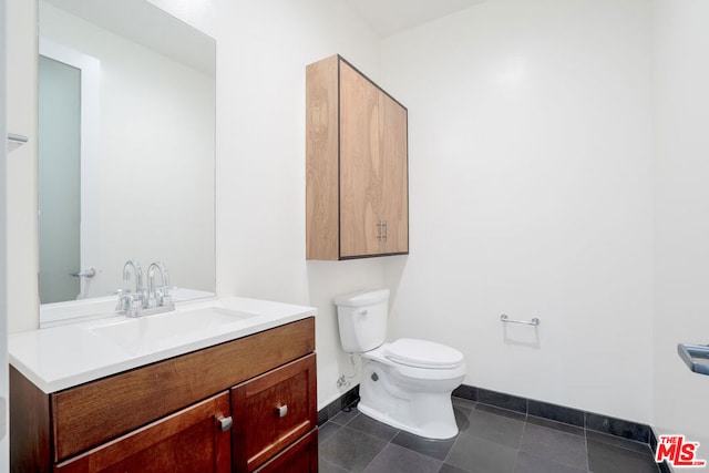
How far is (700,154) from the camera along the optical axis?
124cm

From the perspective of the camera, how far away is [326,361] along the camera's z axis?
209 cm

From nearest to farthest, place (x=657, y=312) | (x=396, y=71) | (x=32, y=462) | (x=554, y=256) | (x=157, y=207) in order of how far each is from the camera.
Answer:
(x=32, y=462) → (x=157, y=207) → (x=657, y=312) → (x=554, y=256) → (x=396, y=71)

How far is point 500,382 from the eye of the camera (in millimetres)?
2258

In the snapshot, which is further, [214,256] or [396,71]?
[396,71]

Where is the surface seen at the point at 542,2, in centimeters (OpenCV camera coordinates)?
(117, -146, 211)

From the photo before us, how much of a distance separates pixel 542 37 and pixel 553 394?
2.22 m

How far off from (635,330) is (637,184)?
32.0 inches

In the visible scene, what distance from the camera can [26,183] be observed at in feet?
3.36

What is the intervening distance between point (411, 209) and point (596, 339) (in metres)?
1.41

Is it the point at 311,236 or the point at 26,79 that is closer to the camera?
the point at 26,79

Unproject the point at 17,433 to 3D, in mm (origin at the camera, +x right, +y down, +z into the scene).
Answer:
(-815, 476, 819)

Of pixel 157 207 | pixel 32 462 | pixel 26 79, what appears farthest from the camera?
pixel 157 207

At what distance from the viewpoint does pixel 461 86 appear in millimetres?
2377

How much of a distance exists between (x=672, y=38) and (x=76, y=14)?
2.38 meters

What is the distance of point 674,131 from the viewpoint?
1500 millimetres

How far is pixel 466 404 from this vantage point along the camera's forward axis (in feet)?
7.53

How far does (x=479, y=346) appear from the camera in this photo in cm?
232

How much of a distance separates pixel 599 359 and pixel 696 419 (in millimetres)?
737

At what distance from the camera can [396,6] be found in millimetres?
2344

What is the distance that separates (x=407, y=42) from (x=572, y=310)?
222 centimetres

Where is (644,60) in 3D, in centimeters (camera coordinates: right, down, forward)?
(158, -96, 185)

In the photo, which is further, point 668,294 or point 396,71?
point 396,71
